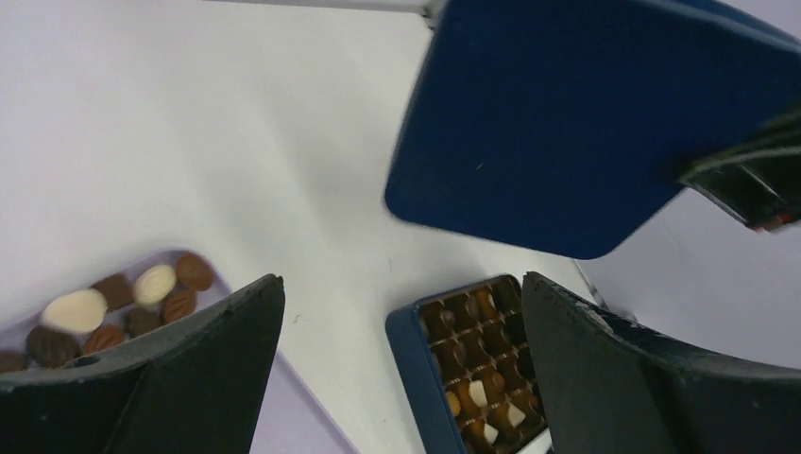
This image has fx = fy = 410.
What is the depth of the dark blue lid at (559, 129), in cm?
22.5
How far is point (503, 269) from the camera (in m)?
0.62
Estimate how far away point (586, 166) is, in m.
0.25
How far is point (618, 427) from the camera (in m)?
0.08
